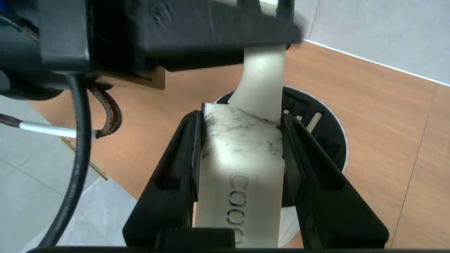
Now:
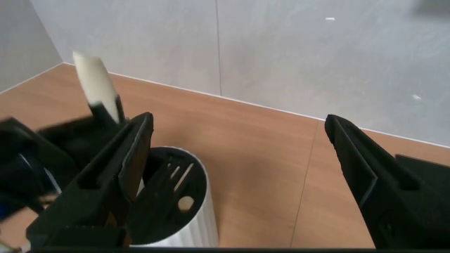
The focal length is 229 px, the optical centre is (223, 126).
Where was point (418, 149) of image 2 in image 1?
out of view
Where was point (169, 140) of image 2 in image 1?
hidden
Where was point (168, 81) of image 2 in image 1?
hidden
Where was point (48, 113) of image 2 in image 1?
hidden
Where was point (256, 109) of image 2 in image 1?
[354, 61]
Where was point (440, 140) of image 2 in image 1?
out of view
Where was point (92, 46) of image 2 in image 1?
out of view
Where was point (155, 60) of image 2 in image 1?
out of view
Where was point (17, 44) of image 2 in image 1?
out of view
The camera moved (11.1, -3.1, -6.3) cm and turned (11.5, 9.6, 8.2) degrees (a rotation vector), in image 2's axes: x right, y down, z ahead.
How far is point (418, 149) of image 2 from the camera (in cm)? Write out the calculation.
Same point in image 1: out of view, so can't triangulate
Estimated depth ~ 57.3 cm
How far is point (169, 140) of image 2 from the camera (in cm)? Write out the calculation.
Same point in image 1: hidden, so can't triangulate
Estimated depth ~ 64.8 cm
